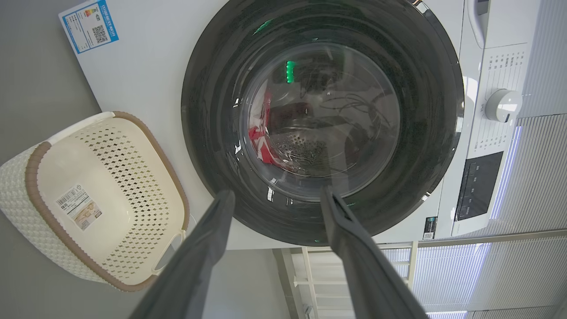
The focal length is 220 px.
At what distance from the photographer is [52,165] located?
340 millimetres

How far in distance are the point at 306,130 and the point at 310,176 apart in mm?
99

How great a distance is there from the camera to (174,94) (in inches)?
15.29

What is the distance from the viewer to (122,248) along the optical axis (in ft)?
1.380

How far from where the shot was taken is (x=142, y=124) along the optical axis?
38.5cm

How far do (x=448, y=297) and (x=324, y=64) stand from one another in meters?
1.621

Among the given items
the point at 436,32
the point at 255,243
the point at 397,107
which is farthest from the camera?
the point at 255,243

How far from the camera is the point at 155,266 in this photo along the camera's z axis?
38.5 centimetres

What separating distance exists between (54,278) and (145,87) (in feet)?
1.143

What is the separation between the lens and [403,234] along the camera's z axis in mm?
456

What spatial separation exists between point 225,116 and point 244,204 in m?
0.167

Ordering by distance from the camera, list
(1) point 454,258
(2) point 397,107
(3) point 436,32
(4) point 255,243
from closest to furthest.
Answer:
(3) point 436,32
(2) point 397,107
(4) point 255,243
(1) point 454,258

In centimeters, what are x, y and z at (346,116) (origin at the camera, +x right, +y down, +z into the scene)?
(12.4, -7.1, 40.7)

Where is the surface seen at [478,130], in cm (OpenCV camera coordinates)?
(33.3, -4.1, 35.1)

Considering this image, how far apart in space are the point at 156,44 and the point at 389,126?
16.33 inches

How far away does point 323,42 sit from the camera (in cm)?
33.0

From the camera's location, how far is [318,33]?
0.318 m

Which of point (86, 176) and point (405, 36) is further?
point (86, 176)

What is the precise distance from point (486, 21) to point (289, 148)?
36.5 centimetres

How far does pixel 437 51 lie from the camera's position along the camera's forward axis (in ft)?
0.913

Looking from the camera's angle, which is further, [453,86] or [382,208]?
[382,208]

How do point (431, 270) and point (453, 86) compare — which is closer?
point (453, 86)

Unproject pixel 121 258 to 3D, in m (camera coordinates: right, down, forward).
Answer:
(-0.299, 0.196, 0.400)
